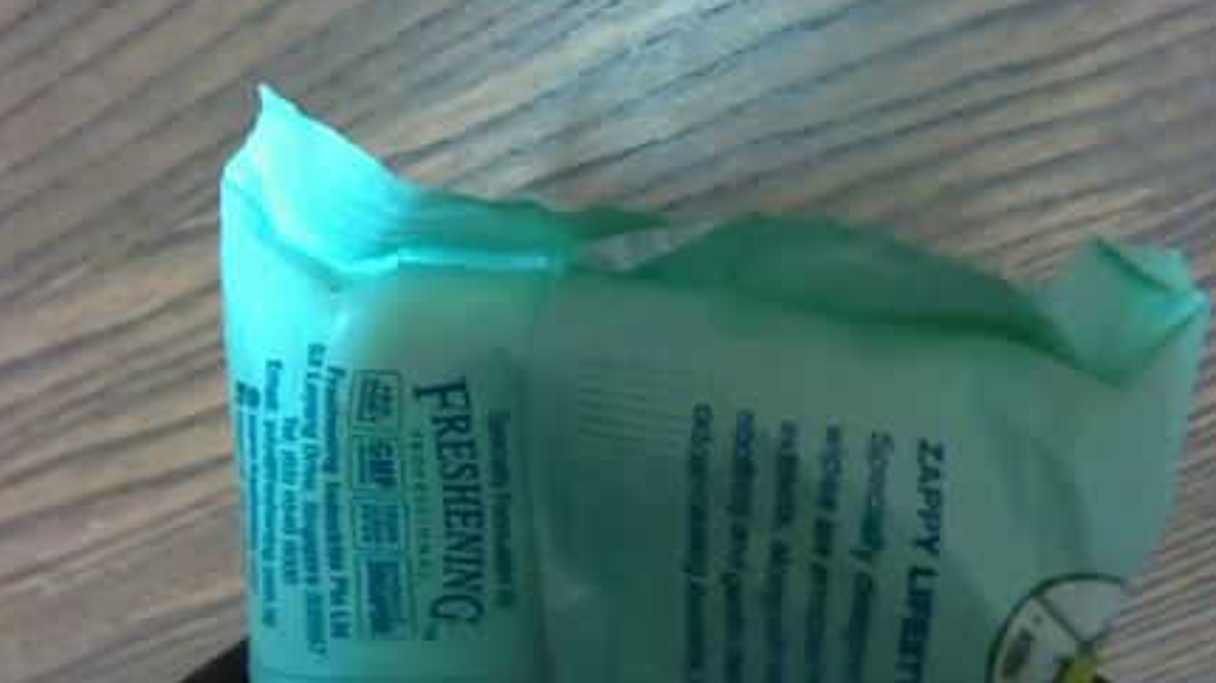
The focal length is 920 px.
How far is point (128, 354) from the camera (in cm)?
18.3
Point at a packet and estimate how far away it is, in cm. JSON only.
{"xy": [709, 489], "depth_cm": 6.2}
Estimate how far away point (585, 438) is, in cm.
6.3
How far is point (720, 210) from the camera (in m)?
0.169
